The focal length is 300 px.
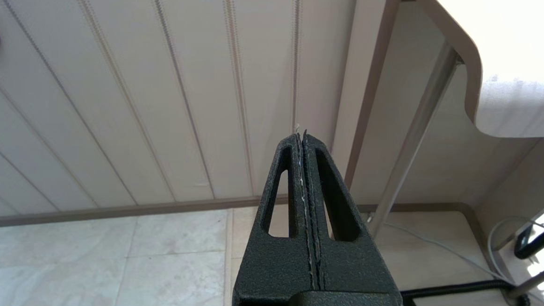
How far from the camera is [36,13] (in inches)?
22.15

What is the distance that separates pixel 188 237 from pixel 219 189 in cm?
17.9

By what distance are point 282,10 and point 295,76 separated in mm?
149

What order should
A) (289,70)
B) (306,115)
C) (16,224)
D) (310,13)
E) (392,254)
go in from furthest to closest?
1. (16,224)
2. (392,254)
3. (306,115)
4. (289,70)
5. (310,13)

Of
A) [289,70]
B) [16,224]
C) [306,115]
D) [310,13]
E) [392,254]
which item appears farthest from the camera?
[16,224]

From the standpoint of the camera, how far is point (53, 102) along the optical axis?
0.722m

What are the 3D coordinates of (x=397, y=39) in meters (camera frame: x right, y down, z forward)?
(0.238, -0.214, 0.570)

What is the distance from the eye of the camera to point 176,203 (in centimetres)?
105.8

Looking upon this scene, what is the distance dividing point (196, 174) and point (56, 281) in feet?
1.729

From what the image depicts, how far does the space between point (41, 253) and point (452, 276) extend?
1271 millimetres

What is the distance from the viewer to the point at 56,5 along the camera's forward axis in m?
0.551

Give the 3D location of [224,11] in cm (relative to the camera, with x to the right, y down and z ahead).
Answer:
(-8.9, -26.2, 56.5)

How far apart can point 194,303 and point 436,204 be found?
2.671ft

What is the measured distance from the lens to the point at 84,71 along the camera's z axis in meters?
0.658

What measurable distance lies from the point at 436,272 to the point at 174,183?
0.844 m

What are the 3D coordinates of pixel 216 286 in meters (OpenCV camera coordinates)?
(-0.158, 0.380, 0.855)

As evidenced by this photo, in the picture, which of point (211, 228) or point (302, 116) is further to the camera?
point (211, 228)

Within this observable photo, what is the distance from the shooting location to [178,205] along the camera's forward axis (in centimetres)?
104.9

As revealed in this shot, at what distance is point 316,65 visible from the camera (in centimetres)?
65.2

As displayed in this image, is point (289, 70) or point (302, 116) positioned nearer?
point (289, 70)

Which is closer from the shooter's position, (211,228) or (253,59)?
(253,59)

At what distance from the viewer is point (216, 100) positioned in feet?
2.371

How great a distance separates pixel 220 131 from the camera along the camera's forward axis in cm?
80.5
